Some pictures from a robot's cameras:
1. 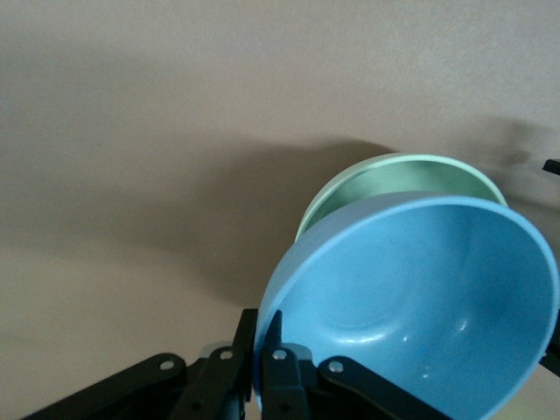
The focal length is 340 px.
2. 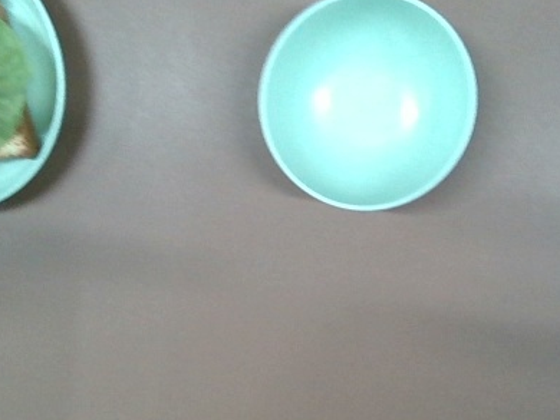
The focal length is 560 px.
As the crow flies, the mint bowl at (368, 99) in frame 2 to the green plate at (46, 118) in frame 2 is twenty-four centimetres.
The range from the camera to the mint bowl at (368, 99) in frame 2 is forty centimetres.
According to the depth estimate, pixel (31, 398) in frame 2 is forty-seven centimetres from the camera.
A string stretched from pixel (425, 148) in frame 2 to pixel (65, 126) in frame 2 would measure twenty-seven centimetres.
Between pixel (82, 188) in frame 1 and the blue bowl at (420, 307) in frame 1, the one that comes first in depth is the blue bowl at (420, 307) in frame 1.
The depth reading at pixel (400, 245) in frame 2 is forty-two centimetres.
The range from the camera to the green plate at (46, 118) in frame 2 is forty-three centimetres.
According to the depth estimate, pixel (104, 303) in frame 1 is twenty-eight centimetres from the camera.
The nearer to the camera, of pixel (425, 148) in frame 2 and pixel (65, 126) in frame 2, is pixel (425, 148) in frame 2.
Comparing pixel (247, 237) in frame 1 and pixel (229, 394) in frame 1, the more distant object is pixel (247, 237) in frame 1.
